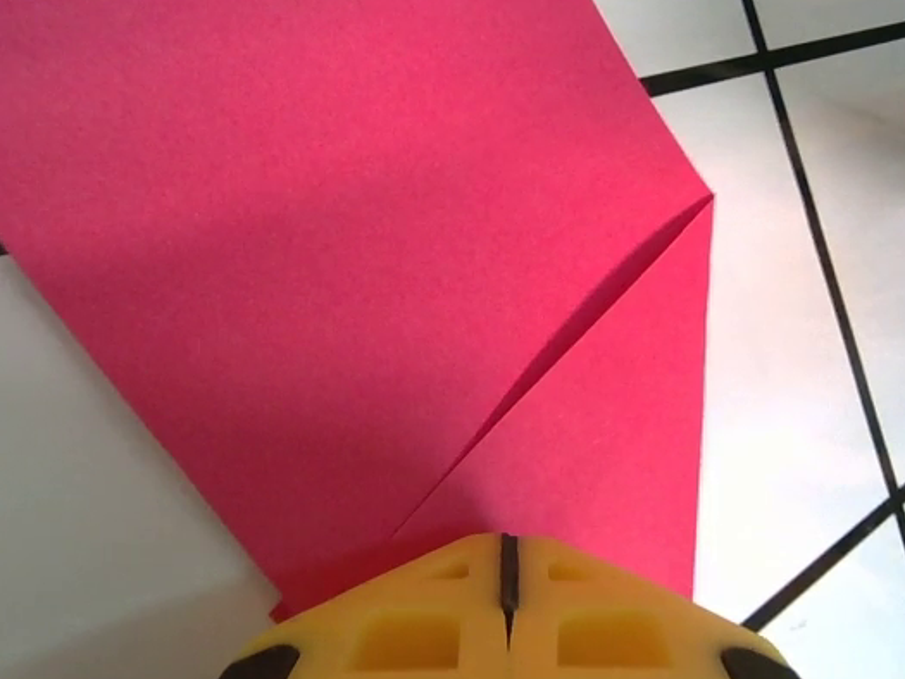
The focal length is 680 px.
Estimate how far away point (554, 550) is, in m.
0.09
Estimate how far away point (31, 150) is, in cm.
7.7
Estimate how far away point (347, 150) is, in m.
0.10
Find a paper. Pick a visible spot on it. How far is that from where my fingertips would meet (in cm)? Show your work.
Where the fingertips would meet: at (510, 571), depth ≈ 9.4 cm
Paper: at (333, 168), depth ≈ 9.4 cm
Forward = object depth − fingertip depth = 9.4 − 9.4 = 0.0 cm
Right of the fingertips ≈ -2.4 cm
Down from the fingertips ≈ -5.6 cm
Straight-line distance = √(forward² + right² + down²) = √(0.0² + (-2.4)² + (-5.6)²) = 6.1 cm
